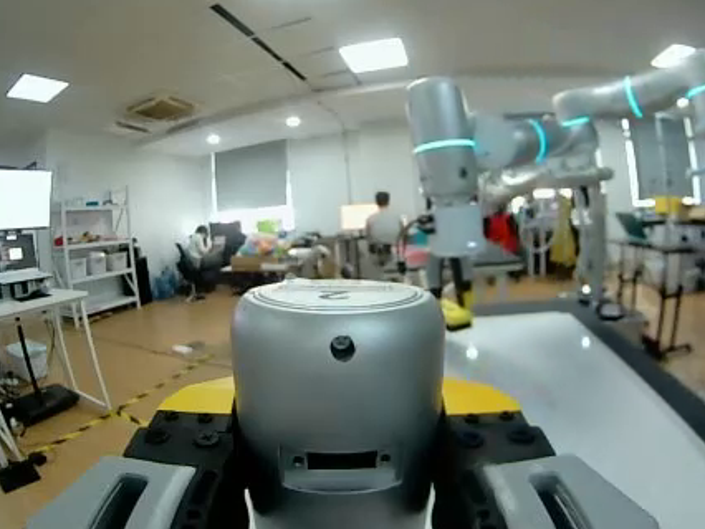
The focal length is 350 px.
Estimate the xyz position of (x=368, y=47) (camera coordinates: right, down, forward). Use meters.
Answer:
(0.156, -2.011, 2.808)

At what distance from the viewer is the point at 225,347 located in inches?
110.78

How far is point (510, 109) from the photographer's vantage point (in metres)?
4.339

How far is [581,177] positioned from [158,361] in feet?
10.744

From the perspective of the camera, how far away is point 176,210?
200.73 inches

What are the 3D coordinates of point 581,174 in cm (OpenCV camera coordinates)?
(136.5, -49.9, 171.1)

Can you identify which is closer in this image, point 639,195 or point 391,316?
point 391,316

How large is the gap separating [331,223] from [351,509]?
494.8cm

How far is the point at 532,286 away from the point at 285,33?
11.629 feet

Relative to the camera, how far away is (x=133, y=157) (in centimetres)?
438.9

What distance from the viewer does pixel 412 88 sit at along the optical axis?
19.78 inches

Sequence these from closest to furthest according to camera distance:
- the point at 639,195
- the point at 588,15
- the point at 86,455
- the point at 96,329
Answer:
the point at 86,455
the point at 588,15
the point at 96,329
the point at 639,195

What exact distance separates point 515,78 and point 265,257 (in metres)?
3.460

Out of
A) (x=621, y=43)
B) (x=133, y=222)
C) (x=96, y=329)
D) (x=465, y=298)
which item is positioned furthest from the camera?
(x=133, y=222)

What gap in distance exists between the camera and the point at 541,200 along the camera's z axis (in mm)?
4247

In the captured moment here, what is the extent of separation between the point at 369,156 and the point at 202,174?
115.83 inches

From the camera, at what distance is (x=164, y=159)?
4.886m

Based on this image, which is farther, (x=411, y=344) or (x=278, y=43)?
(x=278, y=43)

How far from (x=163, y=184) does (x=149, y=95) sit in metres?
2.000

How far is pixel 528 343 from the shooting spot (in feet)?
1.901

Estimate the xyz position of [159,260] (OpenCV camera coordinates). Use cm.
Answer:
(-296.3, -0.8, 483.9)

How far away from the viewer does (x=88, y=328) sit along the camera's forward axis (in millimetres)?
1507

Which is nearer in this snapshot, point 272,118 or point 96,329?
point 96,329
